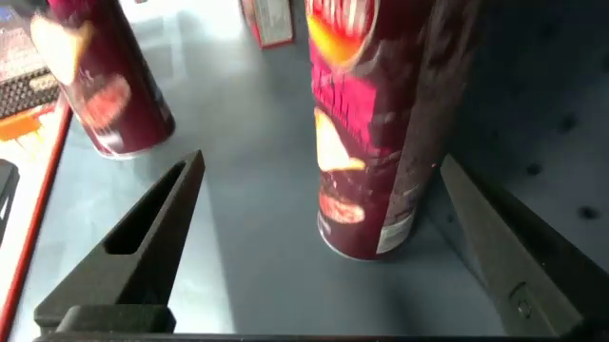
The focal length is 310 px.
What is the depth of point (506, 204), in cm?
9.0
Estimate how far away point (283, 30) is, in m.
0.417
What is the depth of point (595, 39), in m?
0.104
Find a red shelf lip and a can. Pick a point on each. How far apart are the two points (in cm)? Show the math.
Red shelf lip: pixel (41, 202), depth ≈ 27.9 cm
Can: pixel (83, 38), depth ≈ 18.4 cm
Offset across the image ≈ 15.2 cm
Depth offset = 27.9 − 18.4 = 9.5 cm
Total distance = √(offset across the image² + depth offset²) = √(15.2² + 9.5²) = 17.9 cm
